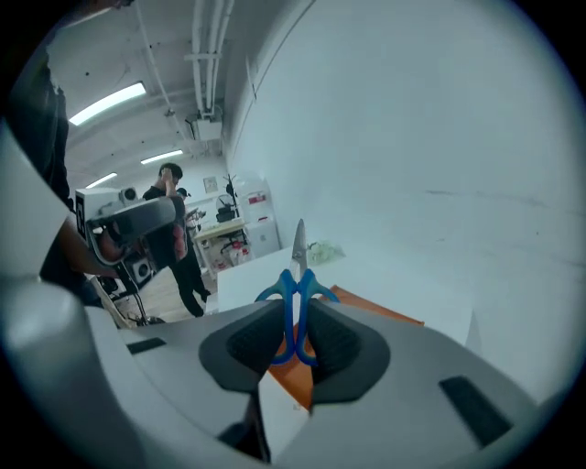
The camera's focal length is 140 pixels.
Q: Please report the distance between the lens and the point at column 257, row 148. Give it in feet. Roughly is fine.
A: 4 feet
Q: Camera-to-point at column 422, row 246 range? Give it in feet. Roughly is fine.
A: 1 foot
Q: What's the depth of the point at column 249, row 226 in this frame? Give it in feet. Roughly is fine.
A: 4 feet
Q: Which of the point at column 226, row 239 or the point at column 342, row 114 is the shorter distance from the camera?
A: the point at column 342, row 114
